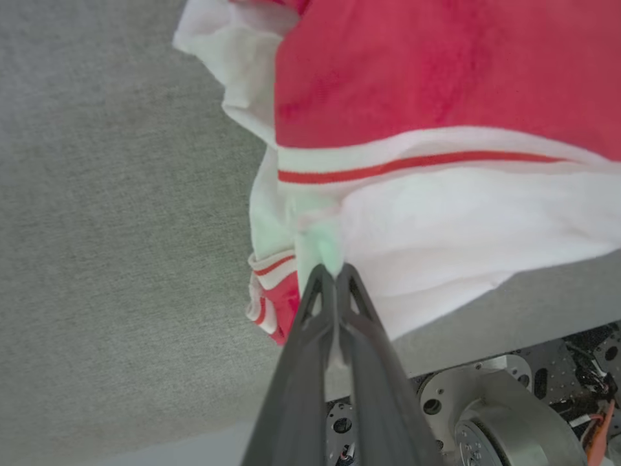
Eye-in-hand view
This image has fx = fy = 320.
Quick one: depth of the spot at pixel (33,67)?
About 13.9 centimetres
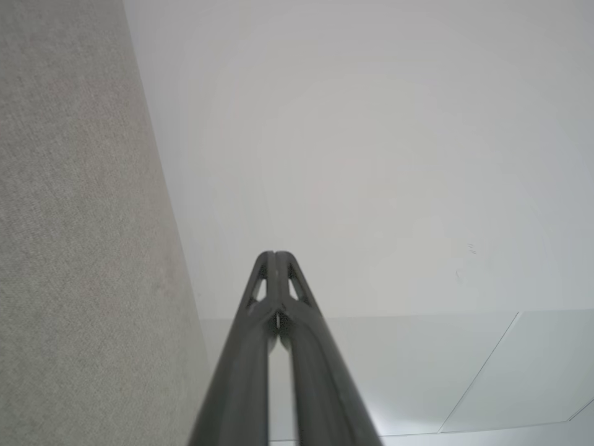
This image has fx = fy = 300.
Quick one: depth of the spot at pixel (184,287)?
About 45.2 centimetres
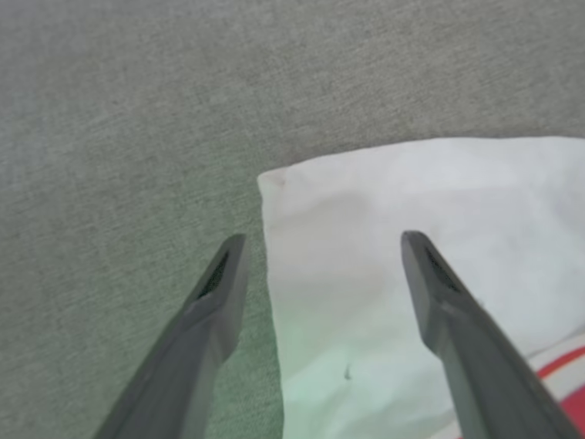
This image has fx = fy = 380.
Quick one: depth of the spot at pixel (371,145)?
About 17.0 centimetres
